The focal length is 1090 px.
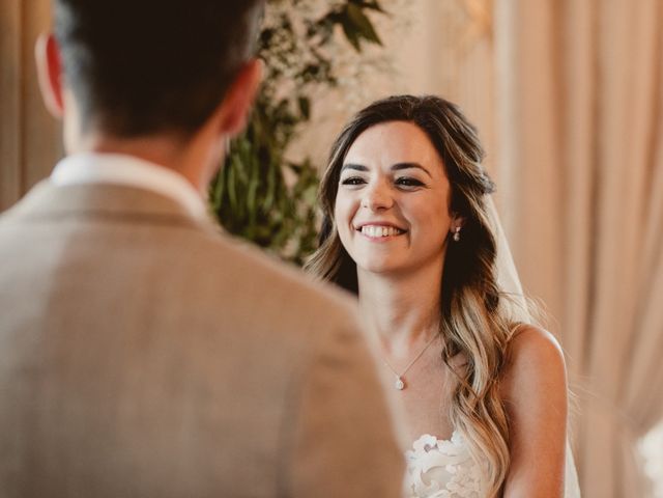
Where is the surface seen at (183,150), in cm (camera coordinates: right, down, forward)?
(-13, -9, 98)

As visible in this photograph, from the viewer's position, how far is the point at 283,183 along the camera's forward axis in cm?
336

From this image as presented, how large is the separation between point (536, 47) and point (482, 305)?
144cm

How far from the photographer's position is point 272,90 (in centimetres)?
344

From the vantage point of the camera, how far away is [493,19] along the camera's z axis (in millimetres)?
3932

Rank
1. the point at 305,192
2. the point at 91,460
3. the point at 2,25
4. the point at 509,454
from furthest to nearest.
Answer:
1. the point at 305,192
2. the point at 2,25
3. the point at 509,454
4. the point at 91,460

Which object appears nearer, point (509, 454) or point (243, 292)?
point (243, 292)

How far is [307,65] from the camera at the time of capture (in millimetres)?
3453

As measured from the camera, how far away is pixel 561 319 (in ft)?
11.9

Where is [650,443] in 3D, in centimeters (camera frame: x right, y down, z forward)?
(103, 63, 353)

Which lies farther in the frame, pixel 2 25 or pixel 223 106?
pixel 2 25

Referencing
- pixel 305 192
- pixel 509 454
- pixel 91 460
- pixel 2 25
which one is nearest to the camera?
pixel 91 460

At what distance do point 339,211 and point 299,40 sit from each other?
3.68ft

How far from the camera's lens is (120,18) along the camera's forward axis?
947 millimetres

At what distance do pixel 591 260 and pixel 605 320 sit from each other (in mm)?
215

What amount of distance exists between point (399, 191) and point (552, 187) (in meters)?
1.33

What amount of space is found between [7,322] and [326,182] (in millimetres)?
1773

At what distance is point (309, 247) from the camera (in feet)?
11.3

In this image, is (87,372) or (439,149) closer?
(87,372)

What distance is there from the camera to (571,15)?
12.0 feet

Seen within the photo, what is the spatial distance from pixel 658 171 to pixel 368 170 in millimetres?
1439

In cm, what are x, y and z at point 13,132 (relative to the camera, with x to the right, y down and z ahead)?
(-83, -30, 284)

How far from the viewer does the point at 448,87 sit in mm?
3961
